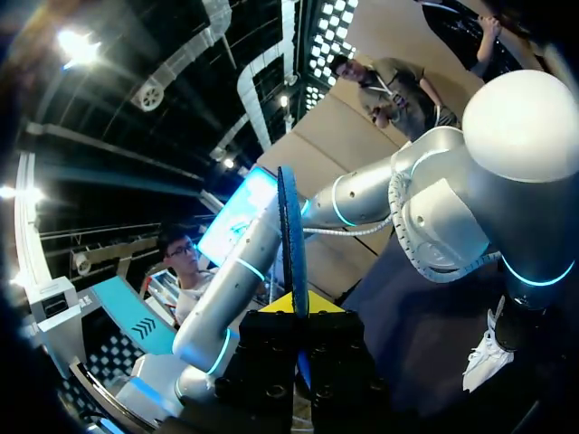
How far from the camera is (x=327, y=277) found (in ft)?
7.093

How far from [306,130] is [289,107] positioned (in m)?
4.933

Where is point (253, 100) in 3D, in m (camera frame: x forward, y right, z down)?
(4.798, -1.477, -3.686)

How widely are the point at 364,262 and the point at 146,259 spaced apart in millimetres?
7494

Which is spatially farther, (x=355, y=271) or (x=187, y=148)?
(x=187, y=148)

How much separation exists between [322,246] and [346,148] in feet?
4.023

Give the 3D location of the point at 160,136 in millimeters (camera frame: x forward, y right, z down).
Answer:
(3483, -3616, -2199)

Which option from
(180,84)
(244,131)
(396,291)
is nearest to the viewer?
(396,291)

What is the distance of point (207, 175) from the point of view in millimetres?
6043

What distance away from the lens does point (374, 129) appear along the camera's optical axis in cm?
222.4

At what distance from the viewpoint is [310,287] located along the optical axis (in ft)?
7.312

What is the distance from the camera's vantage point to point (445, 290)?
432 mm

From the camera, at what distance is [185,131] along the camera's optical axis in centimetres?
403.1

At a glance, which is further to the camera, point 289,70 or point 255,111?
point 255,111

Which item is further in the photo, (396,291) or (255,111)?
(255,111)

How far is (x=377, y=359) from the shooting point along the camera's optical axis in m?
0.477

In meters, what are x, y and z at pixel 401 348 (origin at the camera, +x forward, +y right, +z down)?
(0.434, 0.304, 0.389)

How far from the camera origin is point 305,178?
6.688 feet

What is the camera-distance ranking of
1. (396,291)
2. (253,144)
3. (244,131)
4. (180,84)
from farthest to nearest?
(253,144) → (244,131) → (180,84) → (396,291)

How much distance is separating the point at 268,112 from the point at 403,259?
6.495m

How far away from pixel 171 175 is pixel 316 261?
17.682ft

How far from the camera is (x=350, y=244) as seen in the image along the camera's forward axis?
205.7 centimetres

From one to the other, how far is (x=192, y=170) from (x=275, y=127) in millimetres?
3321
